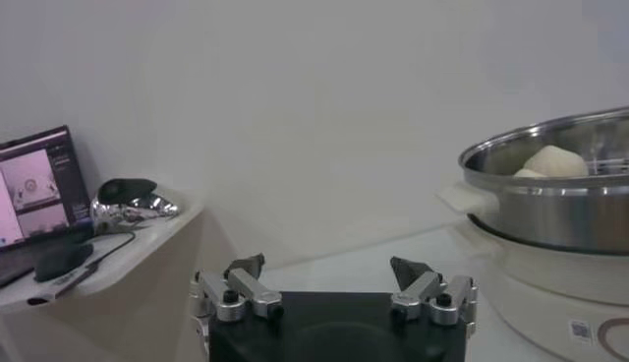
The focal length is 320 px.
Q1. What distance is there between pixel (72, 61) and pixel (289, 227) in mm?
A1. Roughly 607 millimeters

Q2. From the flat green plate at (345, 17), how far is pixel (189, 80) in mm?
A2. I can't find the flat green plate in this picture.

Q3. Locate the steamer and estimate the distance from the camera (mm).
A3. (560, 186), 287 millimeters

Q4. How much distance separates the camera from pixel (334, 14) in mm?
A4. Roughly 658 millimeters

